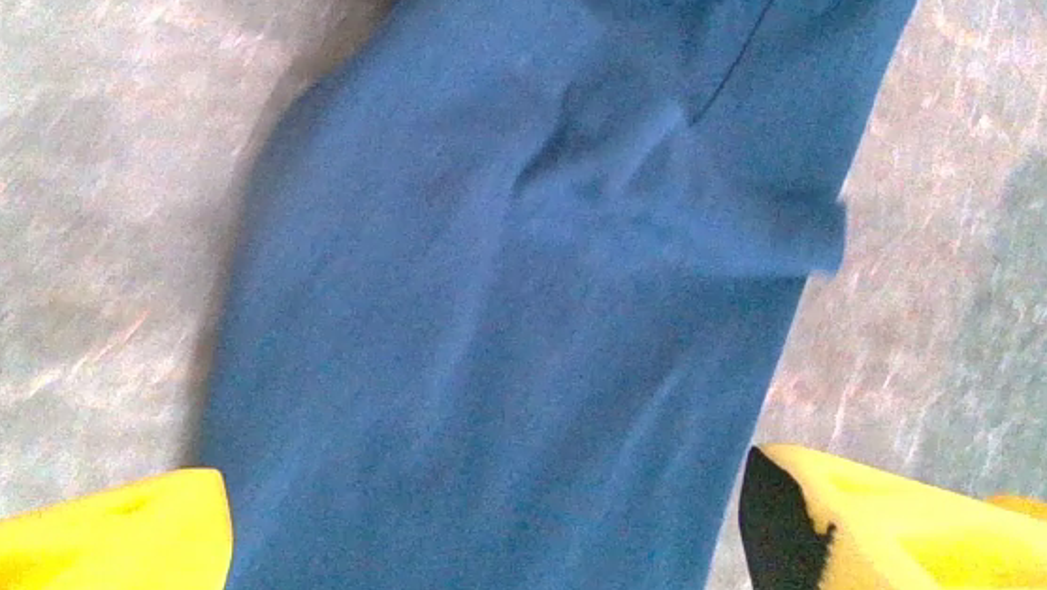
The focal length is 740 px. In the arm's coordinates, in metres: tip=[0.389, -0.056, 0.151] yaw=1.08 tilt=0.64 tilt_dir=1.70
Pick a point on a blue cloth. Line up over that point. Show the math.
Blue cloth: pixel (539, 229)
Going straight down, the gripper lands at: (247, 305)
Gap right in the picture ≈ 0.094 m
Gap up in the picture ≈ 0.014 m
Picture right, in the arm's axes = (cos(yaw), sin(yaw)) = (cos(1.08), sin(1.08)) = (0.471, 0.882)
Picture up, in the arm's axes = (-sin(yaw), cos(yaw)) = (-0.882, 0.471)
Move = gap right × picture right + gap up × picture up = 0.094 × (0.471, 0.882) + 0.014 × (-0.882, 0.471) = (0.032, 0.090) m
Goal = tip + move = (0.389, -0.056) + (0.032, 0.090) = (0.421, 0.034) m
Distance to move = √(0.032² + 0.090²) = 0.096 m
Already lined up (within 0.02 m)? 0.096 ≥ 0.02, so no
